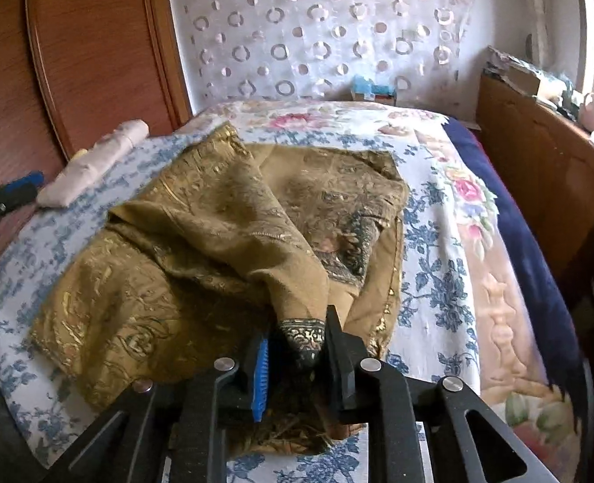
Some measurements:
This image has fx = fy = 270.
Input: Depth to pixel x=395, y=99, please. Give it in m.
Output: I'd say 1.69 meters.
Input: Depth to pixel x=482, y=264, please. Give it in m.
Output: I'd say 0.55 meters.
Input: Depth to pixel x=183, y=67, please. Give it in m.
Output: I'd say 1.93 meters.
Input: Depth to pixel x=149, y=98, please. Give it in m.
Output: I'd say 1.11 meters.
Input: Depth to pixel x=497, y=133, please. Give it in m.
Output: I'd say 1.40 meters.
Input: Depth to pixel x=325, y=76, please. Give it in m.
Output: I'd say 1.86 meters.
